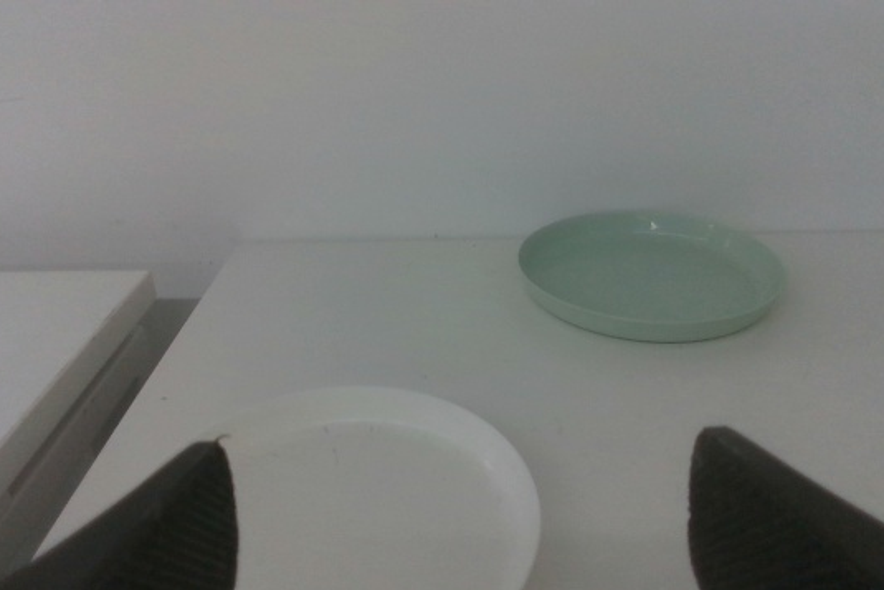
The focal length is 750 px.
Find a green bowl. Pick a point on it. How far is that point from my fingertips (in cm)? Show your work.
Where the fingertips would meet: at (469, 481), depth: about 11.9 cm
Green bowl: at (648, 275), depth: about 56.1 cm
Forward = object depth - fingertip depth = 56.1 - 11.9 = 44.2 cm
Right of the fingertips: about 14.8 cm
Down from the fingertips: about -4.8 cm
Straight-line distance = sqrt(forward^2 + right^2 + down^2) = sqrt(44.2^2 + 14.8^2 + (-4.8)^2) = 46.9 cm
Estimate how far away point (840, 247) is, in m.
0.588
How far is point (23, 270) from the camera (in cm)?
67.4
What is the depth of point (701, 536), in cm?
11.5
